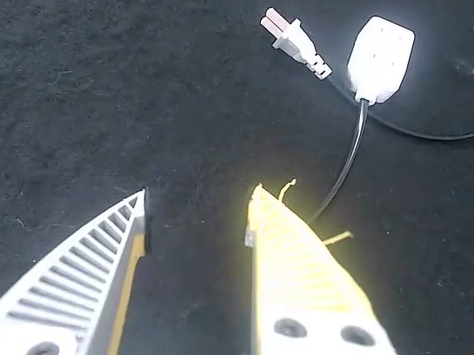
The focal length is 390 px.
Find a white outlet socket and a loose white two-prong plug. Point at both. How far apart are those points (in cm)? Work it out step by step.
White outlet socket: pixel (381, 57), depth ≈ 24.9 cm
Loose white two-prong plug: pixel (294, 39), depth ≈ 24.9 cm
Difference in the image plane ≈ 5.6 cm
Depth difference = 24.9 − 24.9 = 0.0 cm
Total distance = √(difference in the image plane² + depth difference²) = √(5.6² + 0.0²) = 5.6 cm
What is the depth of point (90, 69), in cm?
23.8
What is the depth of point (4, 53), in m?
0.234
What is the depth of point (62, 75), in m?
0.233
